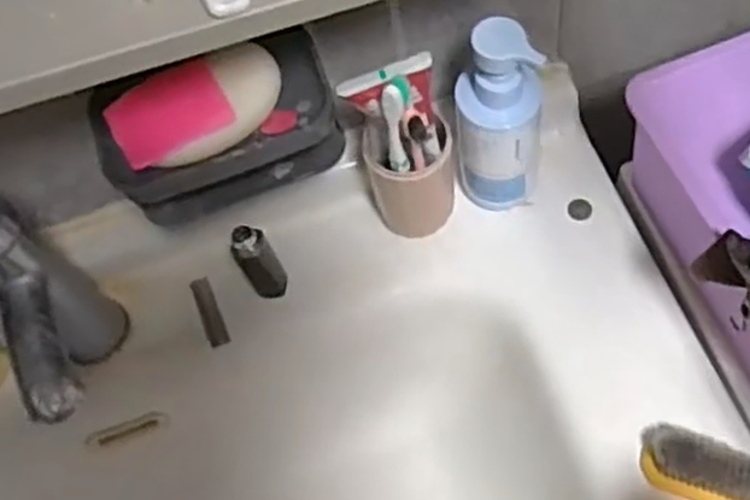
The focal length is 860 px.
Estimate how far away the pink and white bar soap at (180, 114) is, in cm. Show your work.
Edges: (112, 139), (280, 75)
Physical size ~ 9.8 cm
Size in pixels = sqrt((280 - 112)**2 + (139 - 75)**2) = 180 px
Distance from the camera = focal length * physical size / size in pixels = 860 * 9.8 / 180 = 46.8 cm
